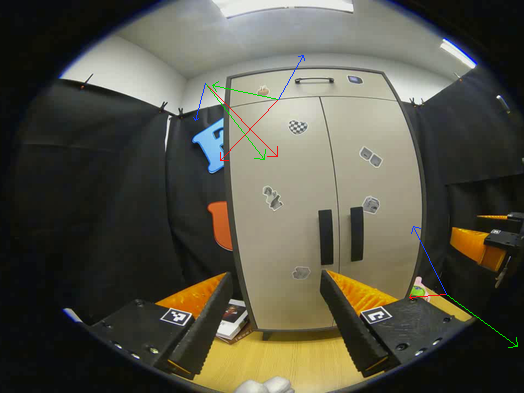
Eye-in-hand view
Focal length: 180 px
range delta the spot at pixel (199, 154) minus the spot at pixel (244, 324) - 17.5 inches
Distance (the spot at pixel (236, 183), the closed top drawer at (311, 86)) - 14.1 inches
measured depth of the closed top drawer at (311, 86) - 14.6 inches
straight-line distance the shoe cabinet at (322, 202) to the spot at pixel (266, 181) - 5.3 inches
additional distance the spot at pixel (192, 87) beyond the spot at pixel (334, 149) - 40.9 inches
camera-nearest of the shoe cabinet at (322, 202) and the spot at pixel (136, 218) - the shoe cabinet at (322, 202)
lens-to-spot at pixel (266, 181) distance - 15.1 inches
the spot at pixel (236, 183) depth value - 15.5 inches
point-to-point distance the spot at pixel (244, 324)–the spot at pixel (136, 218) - 27.6 inches
